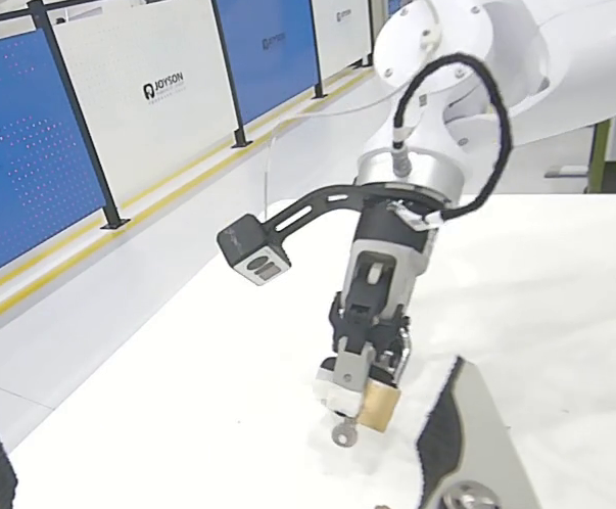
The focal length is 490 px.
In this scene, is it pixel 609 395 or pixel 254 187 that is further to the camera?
pixel 254 187

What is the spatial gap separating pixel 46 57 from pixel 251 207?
1.259 metres

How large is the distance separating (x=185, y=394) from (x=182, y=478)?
108 millimetres

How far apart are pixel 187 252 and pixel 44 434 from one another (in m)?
1.934

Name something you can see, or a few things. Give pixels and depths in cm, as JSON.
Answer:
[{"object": "small silver key", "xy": [345, 434], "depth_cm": 35.4}]

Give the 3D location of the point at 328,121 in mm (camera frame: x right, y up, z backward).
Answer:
(142, 1020, -4084)

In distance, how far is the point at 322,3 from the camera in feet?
14.936

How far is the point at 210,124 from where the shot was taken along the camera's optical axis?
3497 mm

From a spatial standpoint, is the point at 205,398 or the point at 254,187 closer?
the point at 205,398

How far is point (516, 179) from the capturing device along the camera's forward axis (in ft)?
8.007

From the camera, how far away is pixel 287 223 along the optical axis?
38.5 cm

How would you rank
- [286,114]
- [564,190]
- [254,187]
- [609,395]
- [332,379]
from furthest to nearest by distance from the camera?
[286,114]
[254,187]
[564,190]
[609,395]
[332,379]

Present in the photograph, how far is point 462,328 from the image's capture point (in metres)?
0.516

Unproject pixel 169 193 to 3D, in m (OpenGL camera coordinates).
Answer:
(-0.872, 0.391, -3.088)

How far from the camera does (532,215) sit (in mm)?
713

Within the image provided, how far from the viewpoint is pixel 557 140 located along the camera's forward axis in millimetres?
2815

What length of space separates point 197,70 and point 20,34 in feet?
4.187

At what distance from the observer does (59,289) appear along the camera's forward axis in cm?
211.8
